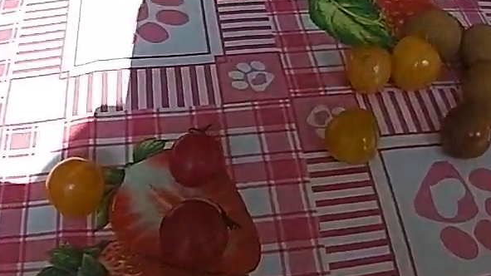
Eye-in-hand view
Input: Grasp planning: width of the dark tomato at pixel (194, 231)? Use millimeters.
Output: The real-world width of the dark tomato at pixel (194, 231) is close to 23 mm.
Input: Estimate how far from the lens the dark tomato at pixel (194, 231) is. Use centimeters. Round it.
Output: Looking through the camera, the dark tomato at pixel (194, 231) is about 16 cm away.
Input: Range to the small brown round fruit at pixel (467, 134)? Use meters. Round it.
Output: The camera is separated from the small brown round fruit at pixel (467, 134) by 0.18 m.
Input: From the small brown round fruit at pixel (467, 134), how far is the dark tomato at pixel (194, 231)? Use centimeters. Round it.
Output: As the crow flies, the small brown round fruit at pixel (467, 134) to the dark tomato at pixel (194, 231) is 11 cm.
